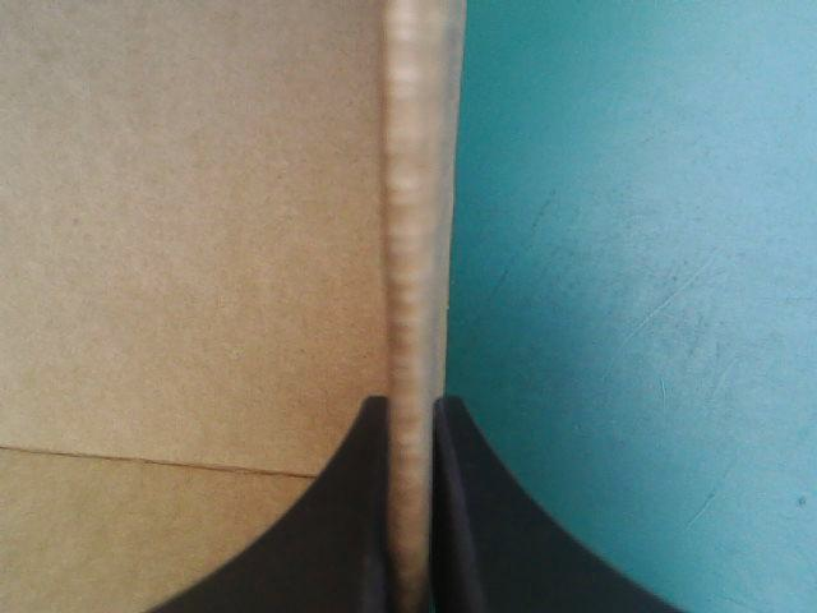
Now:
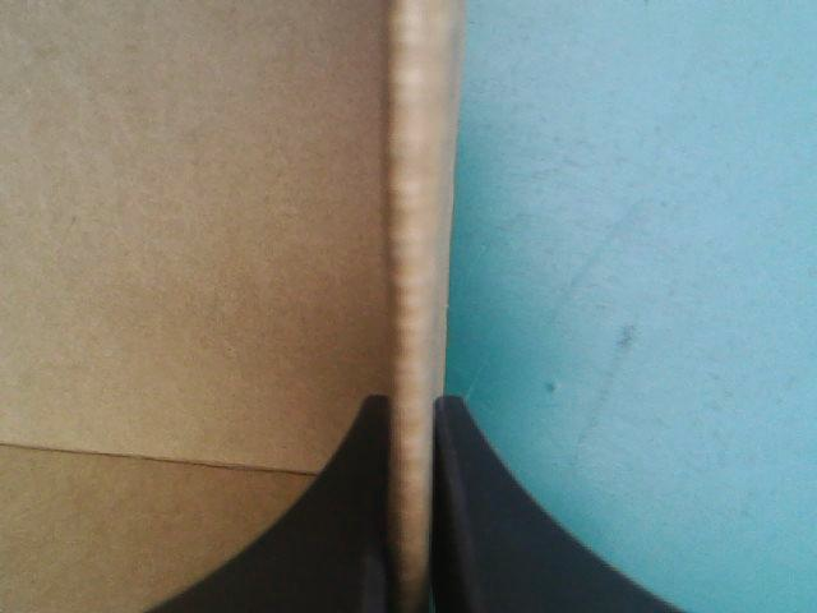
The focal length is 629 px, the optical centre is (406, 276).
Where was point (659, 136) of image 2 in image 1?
out of view
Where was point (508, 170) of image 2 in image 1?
[765, 291]
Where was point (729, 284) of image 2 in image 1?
out of view
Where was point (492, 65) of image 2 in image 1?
[753, 201]
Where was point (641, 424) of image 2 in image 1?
out of view
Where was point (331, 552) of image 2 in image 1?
on the gripper
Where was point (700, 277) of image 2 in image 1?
out of view
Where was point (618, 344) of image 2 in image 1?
out of view
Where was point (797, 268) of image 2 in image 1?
out of view
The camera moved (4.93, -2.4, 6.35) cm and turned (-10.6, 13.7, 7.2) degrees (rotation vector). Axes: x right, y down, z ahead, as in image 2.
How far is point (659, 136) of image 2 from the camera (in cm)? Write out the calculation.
Same point in image 1: out of view, so can't triangulate
Estimated depth ~ 27.0 cm
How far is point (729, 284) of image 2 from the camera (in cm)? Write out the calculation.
Same point in image 1: out of view, so can't triangulate
Estimated depth ~ 26.6 cm
